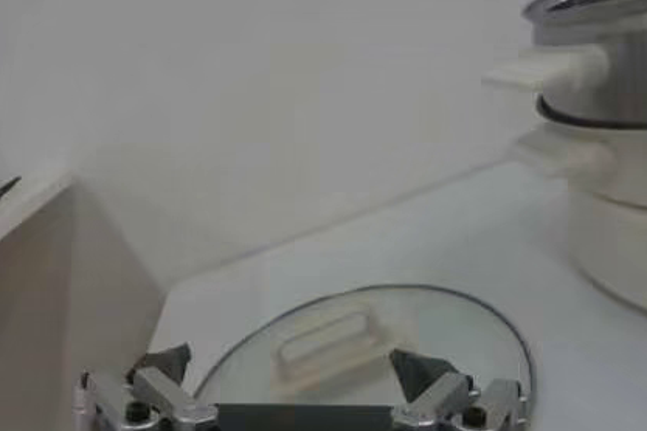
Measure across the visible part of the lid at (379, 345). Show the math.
Actual size: about 26.1 cm
Edge pixels: (238, 345), (525, 345)
Apparent size = 525 - 238 = 287 px
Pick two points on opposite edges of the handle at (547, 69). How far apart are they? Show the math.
Actual size: about 7.3 cm
Edge pixels: (485, 73), (608, 66)
Apparent size = sqrt((608 - 485)^2 + (73 - 66)^2) = 123 px
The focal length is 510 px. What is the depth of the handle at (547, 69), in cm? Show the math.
Distance = focal length * actual size / apparent size = 510 * 7.3 / 123 = 30.3 cm
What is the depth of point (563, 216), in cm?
51.2
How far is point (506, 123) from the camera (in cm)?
67.4
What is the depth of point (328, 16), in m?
0.62
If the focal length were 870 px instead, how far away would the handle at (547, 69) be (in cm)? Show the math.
Distance = focal length * actual size / apparent size = 870 * 7.3 / 123 = 51.6 cm
